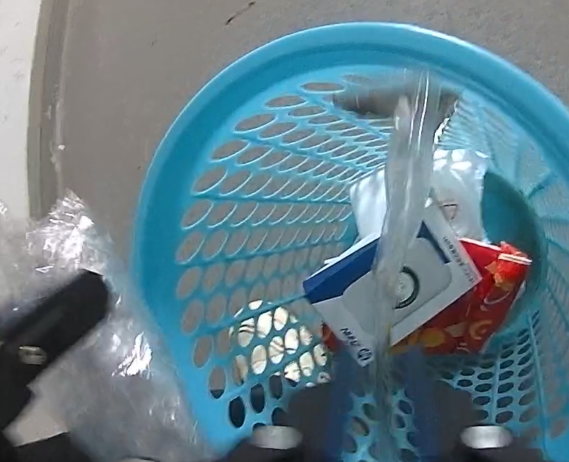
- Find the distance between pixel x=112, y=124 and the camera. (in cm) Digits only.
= 65.1
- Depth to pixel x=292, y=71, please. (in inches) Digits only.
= 7.7
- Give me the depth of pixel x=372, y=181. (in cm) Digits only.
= 34.7
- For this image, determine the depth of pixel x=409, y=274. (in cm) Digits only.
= 29.5
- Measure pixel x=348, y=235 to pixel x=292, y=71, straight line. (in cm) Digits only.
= 22.7
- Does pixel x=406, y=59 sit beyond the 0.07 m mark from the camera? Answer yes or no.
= yes
